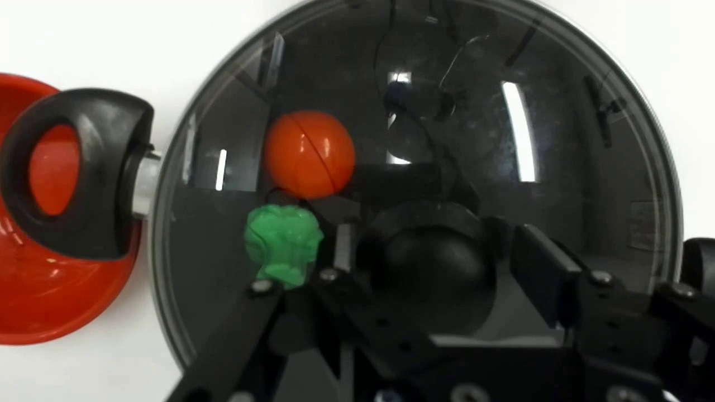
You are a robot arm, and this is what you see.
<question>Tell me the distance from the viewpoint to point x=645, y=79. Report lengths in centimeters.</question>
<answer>Around 28.9 cm.</answer>
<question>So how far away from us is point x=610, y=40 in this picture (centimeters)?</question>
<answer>28.5 cm, roughly.</answer>
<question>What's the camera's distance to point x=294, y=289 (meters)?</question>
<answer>About 0.122 m from the camera.</answer>
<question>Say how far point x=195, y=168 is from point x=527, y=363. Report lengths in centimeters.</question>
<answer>Roughly 16.8 cm.</answer>
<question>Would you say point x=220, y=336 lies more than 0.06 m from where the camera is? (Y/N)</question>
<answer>Y.</answer>
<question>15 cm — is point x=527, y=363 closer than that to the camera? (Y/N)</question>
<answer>Y.</answer>
